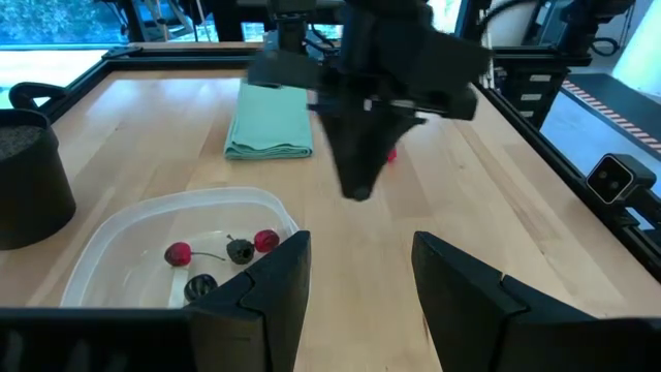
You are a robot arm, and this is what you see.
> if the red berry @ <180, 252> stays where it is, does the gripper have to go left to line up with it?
yes
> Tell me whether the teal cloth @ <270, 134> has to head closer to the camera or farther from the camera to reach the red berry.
closer
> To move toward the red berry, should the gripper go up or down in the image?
down
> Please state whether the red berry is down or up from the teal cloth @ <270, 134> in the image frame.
down
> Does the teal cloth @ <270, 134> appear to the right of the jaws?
no
